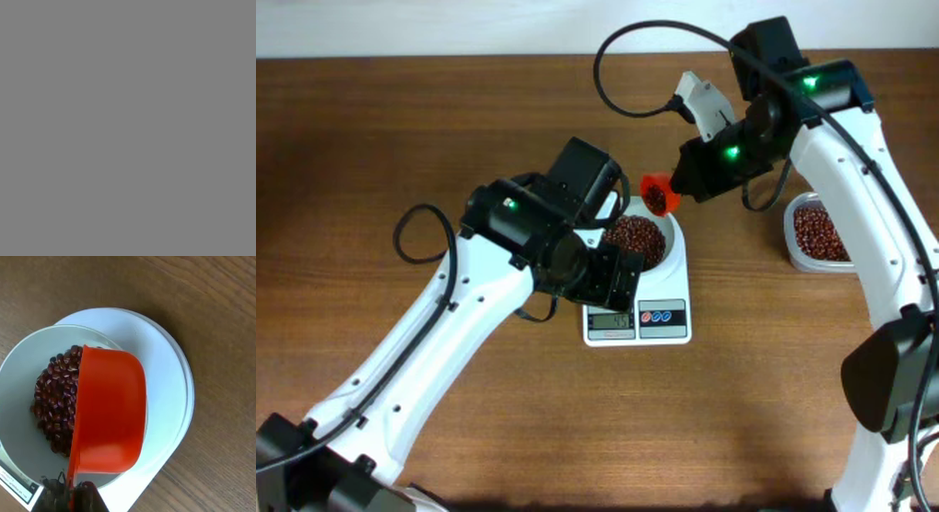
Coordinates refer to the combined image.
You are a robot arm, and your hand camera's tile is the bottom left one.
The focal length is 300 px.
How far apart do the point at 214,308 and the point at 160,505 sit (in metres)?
0.179

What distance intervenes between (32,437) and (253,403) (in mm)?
184

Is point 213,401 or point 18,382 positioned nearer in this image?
point 18,382

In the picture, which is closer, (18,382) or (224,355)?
(18,382)

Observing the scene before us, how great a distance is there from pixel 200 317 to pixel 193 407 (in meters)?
0.077

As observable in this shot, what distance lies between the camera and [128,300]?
11.07 inches

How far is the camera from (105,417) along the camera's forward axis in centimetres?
12.6

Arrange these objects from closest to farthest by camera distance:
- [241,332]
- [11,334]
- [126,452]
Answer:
[126,452]
[241,332]
[11,334]

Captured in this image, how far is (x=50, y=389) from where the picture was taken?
25.0 centimetres

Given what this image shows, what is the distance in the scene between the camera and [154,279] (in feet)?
0.905

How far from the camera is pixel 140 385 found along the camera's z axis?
138mm

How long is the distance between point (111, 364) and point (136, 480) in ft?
0.508

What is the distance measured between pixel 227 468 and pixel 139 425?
165mm

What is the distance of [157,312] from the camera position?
27.6 centimetres

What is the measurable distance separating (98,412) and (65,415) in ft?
0.424

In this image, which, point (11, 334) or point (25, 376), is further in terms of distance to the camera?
point (11, 334)

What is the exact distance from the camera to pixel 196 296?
26.9 centimetres

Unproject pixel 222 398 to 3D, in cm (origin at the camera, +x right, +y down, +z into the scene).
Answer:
(7.7, 1.2, 26.8)

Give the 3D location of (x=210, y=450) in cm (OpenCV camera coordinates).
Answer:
(6.9, 5.7, 27.1)

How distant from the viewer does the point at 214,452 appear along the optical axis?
0.887ft

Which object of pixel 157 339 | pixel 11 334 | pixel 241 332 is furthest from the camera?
pixel 11 334

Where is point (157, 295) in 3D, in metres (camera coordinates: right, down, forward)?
(0.025, -0.079, 0.276)

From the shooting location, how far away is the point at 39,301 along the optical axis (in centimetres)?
30.1
